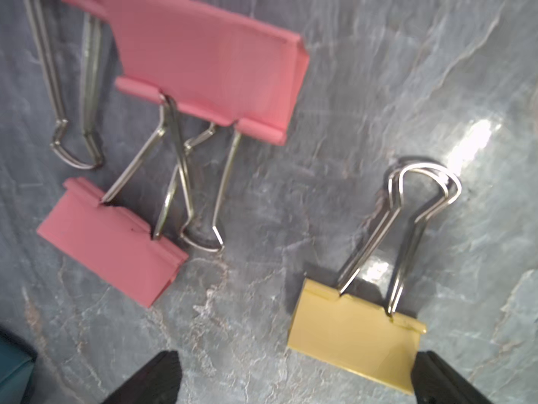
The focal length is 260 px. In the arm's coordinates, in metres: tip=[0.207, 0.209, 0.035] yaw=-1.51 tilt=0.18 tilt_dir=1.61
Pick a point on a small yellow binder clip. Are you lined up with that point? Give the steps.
Small yellow binder clip: pixel (354, 334)
Going straight down, the gripper lands at: (298, 353)
Gap right in the picture: about 0.022 m
Gap up in the picture: about 0.008 m
Picture right, in the arm's axes = (cos(yaw), sin(yaw)) = (cos(-1.51), sin(-1.51)) = (0.061, -0.998)
Picture up, in the arm's axes = (-sin(yaw), cos(yaw)) = (0.998, 0.061)
Move = gap right * picture right + gap up * picture up = 0.022 * (0.061, -0.998) + 0.008 * (0.998, 0.061) = (0.009, -0.021) m
Goal = tip + move = (0.207, 0.209) + (0.009, -0.021) = (0.216, 0.188) m
Distance to move = sqrt(0.009^2 + (-0.021)^2) = 0.023 m
Lined up (within 0.02 m)? 0.023 >= 0.02, so no
